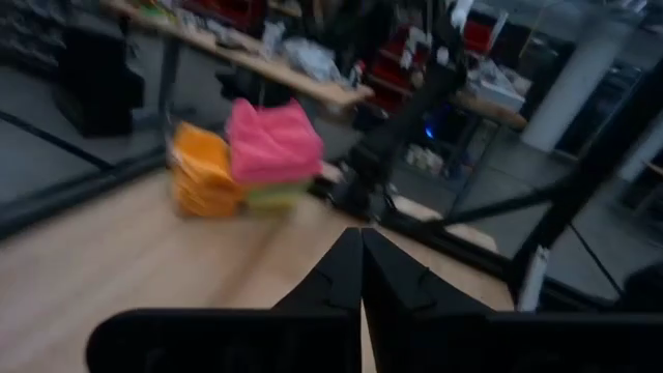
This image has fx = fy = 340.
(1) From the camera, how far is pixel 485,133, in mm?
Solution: roughly 3318 mm
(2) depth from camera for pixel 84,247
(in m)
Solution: roughly 0.418 m
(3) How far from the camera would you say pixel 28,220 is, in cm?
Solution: roughly 42.5 cm
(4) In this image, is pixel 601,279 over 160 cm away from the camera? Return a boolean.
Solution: true
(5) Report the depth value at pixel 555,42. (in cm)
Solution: roughly 413.1 cm
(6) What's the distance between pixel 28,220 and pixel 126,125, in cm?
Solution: roughly 249.9 cm
